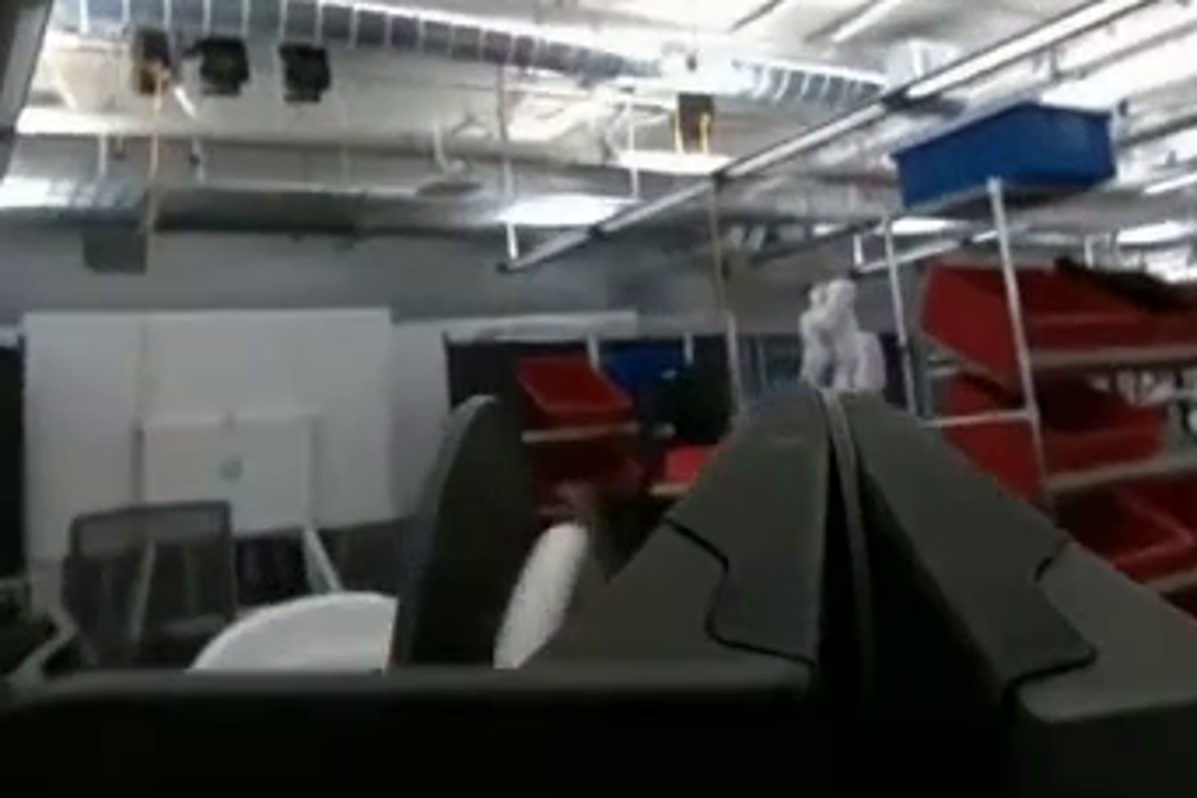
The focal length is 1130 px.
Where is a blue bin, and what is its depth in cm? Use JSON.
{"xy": [1034, 145], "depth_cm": 310.1}
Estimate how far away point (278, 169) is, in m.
5.027
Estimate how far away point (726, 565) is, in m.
0.069
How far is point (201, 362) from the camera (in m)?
4.496
